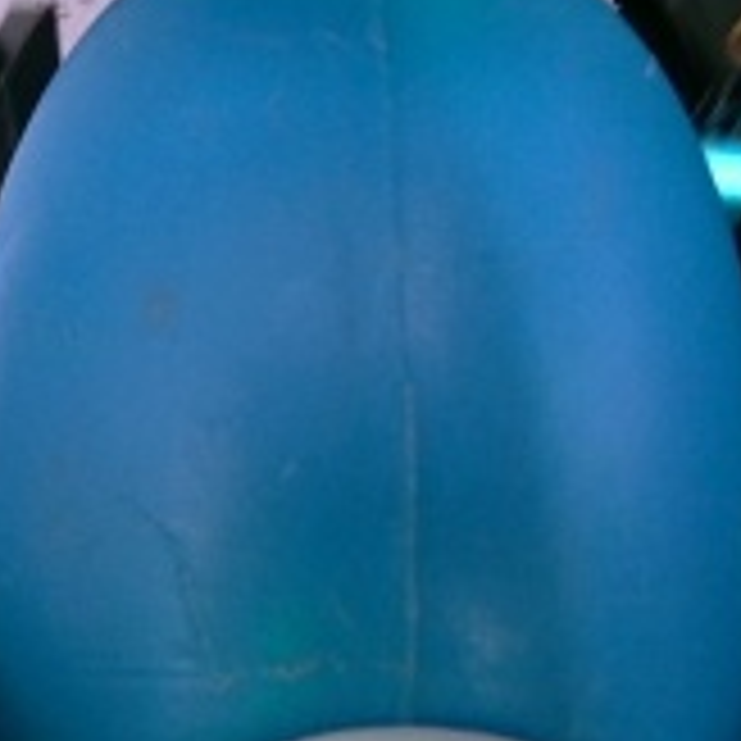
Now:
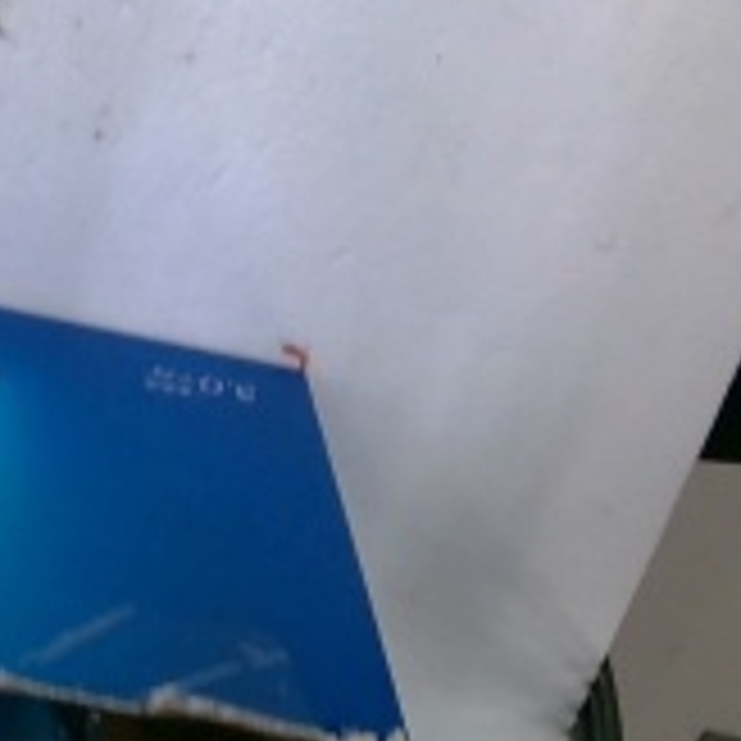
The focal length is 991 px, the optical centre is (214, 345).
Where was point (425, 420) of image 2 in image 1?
hidden
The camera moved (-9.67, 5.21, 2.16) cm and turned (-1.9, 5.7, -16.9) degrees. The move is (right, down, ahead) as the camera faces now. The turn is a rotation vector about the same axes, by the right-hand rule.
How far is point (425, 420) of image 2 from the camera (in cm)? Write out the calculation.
Match in image 1: hidden, so can't triangulate
Depth by eye ~ 32.8 cm
